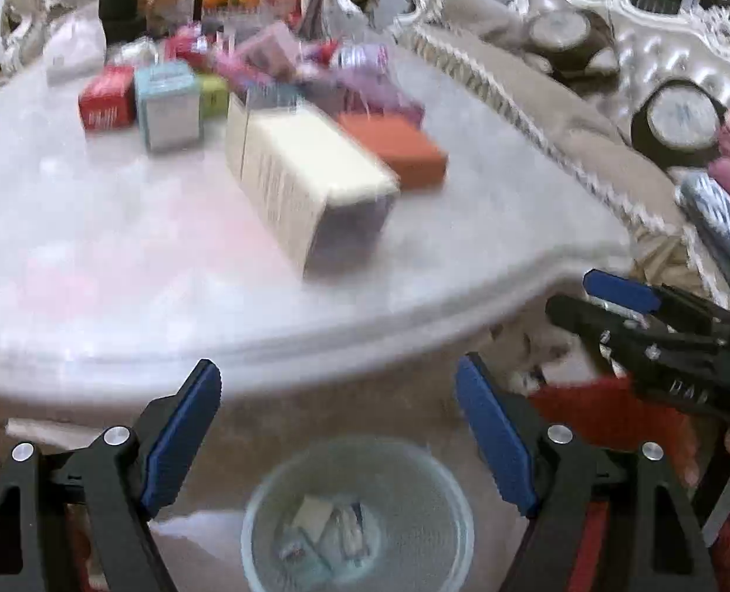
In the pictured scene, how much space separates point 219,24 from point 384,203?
586 mm

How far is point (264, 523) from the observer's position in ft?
1.06

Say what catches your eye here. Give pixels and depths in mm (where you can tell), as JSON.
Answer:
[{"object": "light blue box", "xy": [168, 106], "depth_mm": 194}, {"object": "round mesh waste bin", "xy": [358, 540]}, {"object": "red box", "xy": [106, 98], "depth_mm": 202}, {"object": "orange box", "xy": [396, 142], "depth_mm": 239}, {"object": "long cream box", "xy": [306, 174], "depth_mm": 153}, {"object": "white table", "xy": [74, 268], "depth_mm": 144}]

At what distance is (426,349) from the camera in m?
0.19

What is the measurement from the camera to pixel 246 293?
0.16 metres

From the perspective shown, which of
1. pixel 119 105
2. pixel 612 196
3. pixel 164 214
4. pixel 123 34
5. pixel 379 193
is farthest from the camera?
pixel 612 196

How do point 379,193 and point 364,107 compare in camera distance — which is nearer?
point 379,193

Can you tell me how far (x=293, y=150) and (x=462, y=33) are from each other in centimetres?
143.0

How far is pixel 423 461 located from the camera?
382mm

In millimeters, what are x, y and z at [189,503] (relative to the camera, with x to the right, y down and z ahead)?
(-274, 343, 463)

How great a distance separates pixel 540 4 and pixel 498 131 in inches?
62.51

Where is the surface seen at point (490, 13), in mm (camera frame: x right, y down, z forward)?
(580, -1207, 1142)

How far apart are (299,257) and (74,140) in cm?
24.0

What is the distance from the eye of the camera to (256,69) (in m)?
0.28

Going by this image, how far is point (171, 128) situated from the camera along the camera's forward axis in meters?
0.21

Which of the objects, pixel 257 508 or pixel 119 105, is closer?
pixel 119 105

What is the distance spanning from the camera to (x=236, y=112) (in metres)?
0.20

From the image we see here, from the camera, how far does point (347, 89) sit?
30.3 centimetres
